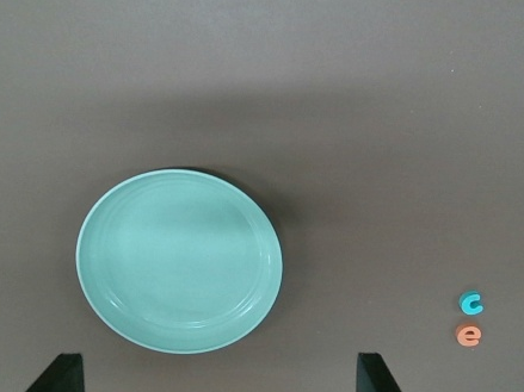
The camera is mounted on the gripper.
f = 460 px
Are the gripper and the green plate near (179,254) aligned to within 3cm?
A) Yes
B) No
B) No
How far does the hand need to go straight ahead to be even with the green plate?
A) 101.1cm
B) 55.0cm
C) 29.9cm
D) 186.0cm
C) 29.9cm
